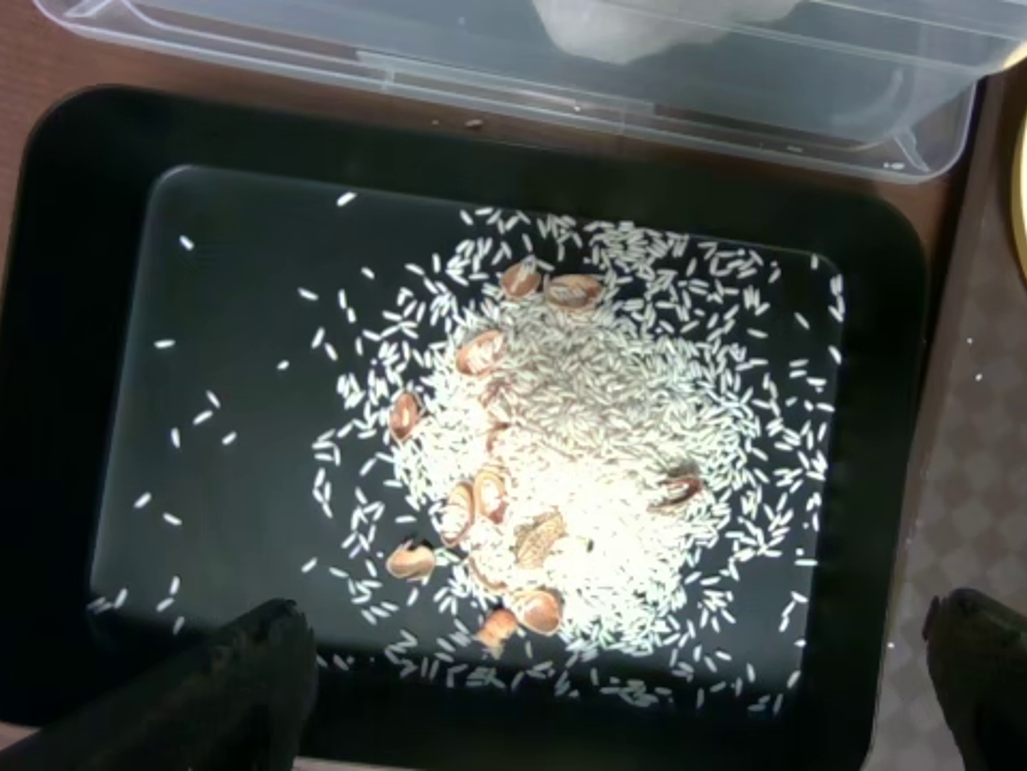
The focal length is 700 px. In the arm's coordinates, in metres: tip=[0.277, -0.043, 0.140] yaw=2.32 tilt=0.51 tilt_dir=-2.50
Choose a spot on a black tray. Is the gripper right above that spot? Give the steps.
Black tray: at (37, 660)
Where the gripper would land: (583, 507)
Error right in the picture ≈ -0.170 m
Error up in the picture ≈ -0.048 m
Picture right, in the arm's axes = (cos(yaw), sin(yaw)) = (cos(2.32), sin(2.32)) = (-0.681, 0.732)
Picture up, in the arm's axes = (-sin(yaw), cos(yaw)) = (-0.732, -0.681)
Move = error right * picture right + error up * picture up = -0.170 * (-0.681, 0.732) + (-0.048) * (-0.732, -0.681) = (0.151, -0.092) m
Target = tip + move = (0.277, -0.043) + (0.151, -0.092) = (0.428, -0.135) m
Distance to move = sqrt(0.151^2 + (-0.092)^2) = 0.177 m
Lined up (within 0.02 m)? 0.177 >= 0.02, so no
